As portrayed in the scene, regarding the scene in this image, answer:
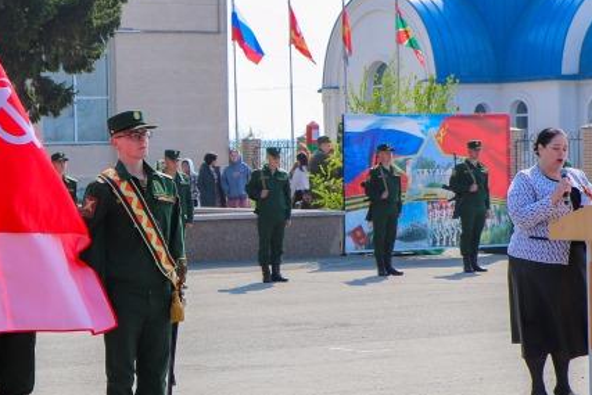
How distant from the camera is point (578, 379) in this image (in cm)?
1161

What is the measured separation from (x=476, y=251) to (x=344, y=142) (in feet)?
9.48

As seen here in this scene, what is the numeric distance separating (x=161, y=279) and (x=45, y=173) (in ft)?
2.59

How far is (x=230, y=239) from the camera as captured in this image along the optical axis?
82.3ft

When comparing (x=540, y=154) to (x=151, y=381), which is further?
(x=540, y=154)

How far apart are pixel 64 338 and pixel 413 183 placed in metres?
11.4

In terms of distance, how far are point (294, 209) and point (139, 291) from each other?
2040 centimetres

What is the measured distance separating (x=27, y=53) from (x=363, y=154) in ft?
28.0

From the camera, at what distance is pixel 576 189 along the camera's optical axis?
10.2m

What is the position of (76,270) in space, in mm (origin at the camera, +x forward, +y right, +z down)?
(7734, -1035, 348)

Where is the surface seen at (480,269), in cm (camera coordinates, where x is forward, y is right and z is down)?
(2282, 253, 99)

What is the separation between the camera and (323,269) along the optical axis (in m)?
23.5

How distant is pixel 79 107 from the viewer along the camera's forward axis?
4725cm

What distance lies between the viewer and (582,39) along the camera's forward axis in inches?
2161

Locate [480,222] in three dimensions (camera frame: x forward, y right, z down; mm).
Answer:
(23034, 2557, 347)

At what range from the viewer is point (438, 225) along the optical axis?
25.2m

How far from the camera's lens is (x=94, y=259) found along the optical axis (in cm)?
789

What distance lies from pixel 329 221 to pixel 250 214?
127cm

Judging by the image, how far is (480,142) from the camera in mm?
25217
